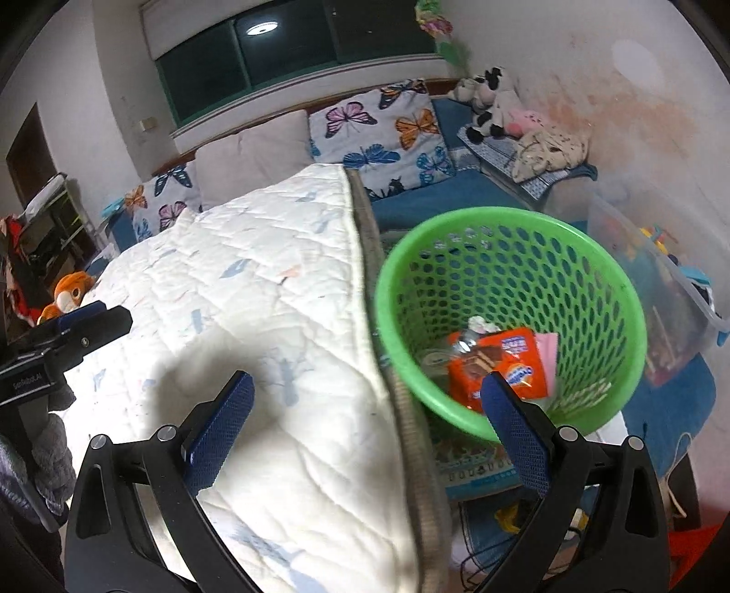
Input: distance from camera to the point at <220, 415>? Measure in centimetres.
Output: 7.9
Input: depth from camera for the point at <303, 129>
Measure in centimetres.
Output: 100.8
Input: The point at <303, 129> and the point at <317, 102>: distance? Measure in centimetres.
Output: 51.9
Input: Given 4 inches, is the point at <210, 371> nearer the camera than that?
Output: nope
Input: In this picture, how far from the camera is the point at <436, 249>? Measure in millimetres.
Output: 310
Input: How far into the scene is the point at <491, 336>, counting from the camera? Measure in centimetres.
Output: 28.2
